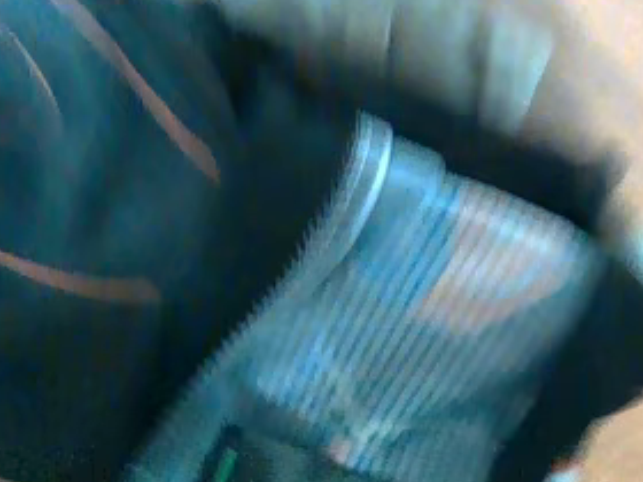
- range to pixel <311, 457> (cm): 15
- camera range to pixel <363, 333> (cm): 14
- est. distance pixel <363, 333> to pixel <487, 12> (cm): 17
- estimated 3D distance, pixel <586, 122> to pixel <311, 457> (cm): 18
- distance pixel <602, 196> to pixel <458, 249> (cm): 15
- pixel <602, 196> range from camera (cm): 26
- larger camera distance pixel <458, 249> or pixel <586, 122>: pixel <586, 122>
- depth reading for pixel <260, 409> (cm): 15
